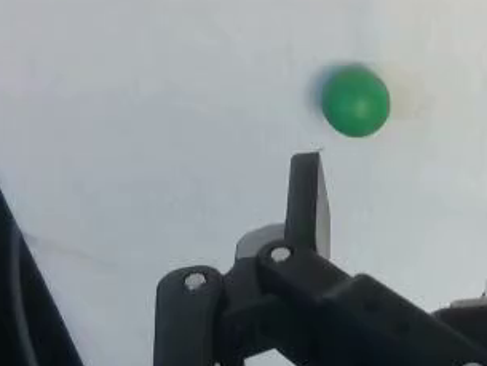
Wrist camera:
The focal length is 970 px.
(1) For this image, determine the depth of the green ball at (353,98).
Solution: ~59.2 centimeters
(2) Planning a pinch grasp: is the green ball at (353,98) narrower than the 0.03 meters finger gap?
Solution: no
